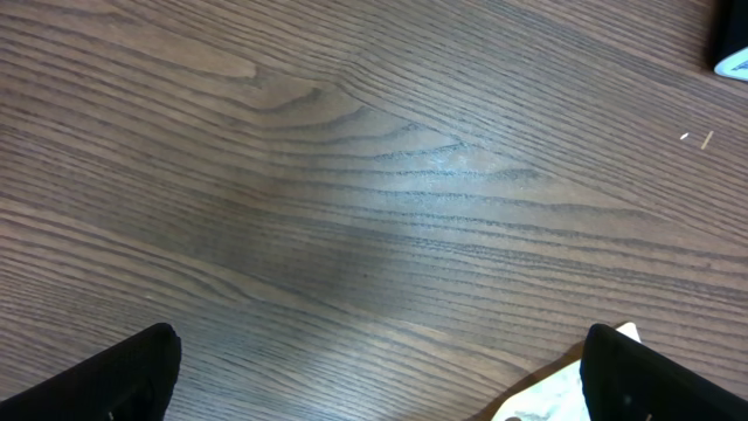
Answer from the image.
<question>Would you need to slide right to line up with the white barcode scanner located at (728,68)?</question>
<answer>Yes</answer>
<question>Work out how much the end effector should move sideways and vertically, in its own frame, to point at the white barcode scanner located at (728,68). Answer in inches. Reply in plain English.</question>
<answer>In the gripper frame, pointing the fingers straight at the white barcode scanner located at (728,68) calls for a shift of 8.8 inches right and 1.9 inches up.</answer>
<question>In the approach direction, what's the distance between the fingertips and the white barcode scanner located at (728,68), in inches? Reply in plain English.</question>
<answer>The forward distance from the fingertips along the approach axis to the white barcode scanner located at (728,68) is 7.3 inches.</answer>
